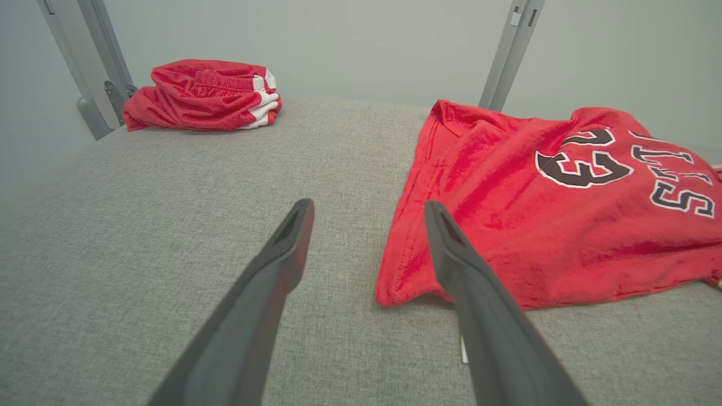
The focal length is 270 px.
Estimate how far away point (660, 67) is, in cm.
63.7
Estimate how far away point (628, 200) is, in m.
0.20
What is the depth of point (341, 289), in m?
0.18
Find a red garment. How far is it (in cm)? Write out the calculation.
Pixel: (209, 95)
Opposite edges: (134, 95), (278, 95)
Apparent span = 278 - 134 = 144 px
Real span ≈ 17.4 cm
Distance from the camera = focal length · real span / apparent span = 270 · 17.4 / 144 = 32.6 cm
